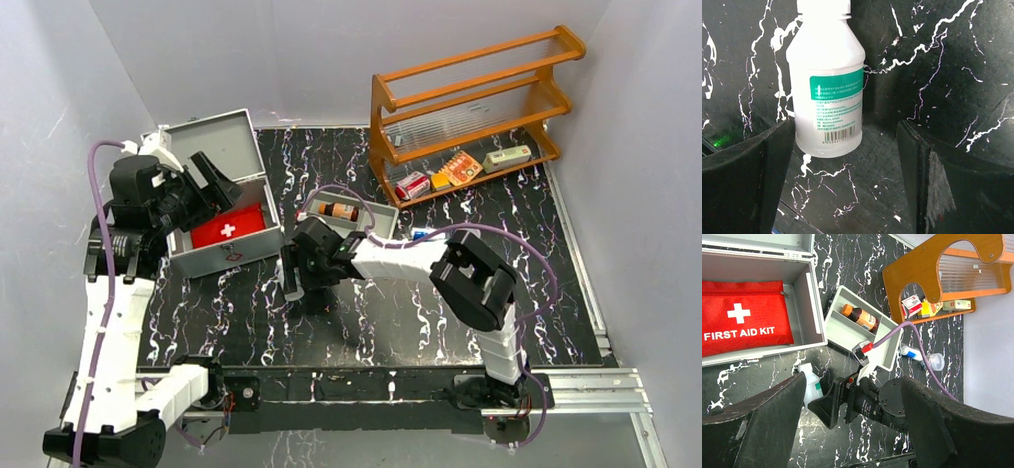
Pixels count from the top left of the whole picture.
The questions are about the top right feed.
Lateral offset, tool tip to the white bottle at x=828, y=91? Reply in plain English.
Estimate: 8 millimetres left.
